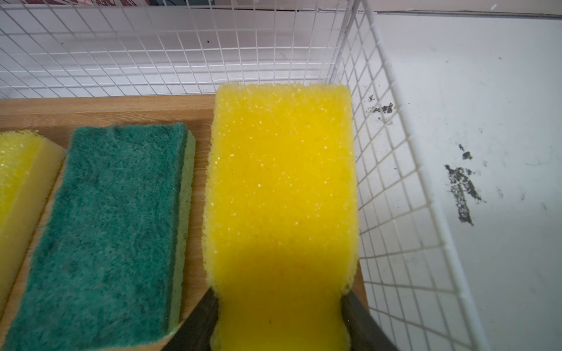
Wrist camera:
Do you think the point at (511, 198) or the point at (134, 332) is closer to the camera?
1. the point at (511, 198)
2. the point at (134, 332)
2
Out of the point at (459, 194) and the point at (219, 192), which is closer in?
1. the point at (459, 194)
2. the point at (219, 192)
2
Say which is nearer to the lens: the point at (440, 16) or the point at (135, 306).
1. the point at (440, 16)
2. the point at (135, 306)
2
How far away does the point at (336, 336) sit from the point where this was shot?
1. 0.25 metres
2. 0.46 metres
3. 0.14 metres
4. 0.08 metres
4
